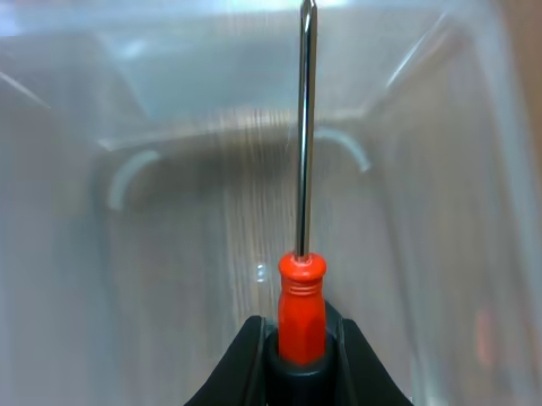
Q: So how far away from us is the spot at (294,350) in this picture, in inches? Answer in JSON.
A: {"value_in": 2.8}
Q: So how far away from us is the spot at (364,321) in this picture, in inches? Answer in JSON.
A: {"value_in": 8.1}
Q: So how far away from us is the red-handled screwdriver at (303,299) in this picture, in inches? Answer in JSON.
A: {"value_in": 3.0}
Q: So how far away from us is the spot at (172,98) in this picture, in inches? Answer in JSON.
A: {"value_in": 8.2}
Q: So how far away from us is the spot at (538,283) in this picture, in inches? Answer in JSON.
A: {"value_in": 8.4}
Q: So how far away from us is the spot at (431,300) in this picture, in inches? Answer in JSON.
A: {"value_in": 8.2}
